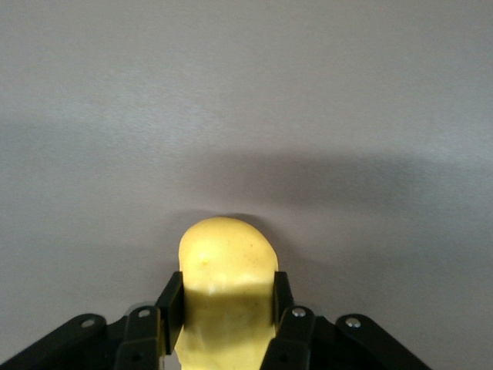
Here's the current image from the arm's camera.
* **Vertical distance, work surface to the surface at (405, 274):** 0mm
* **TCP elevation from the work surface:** 19mm
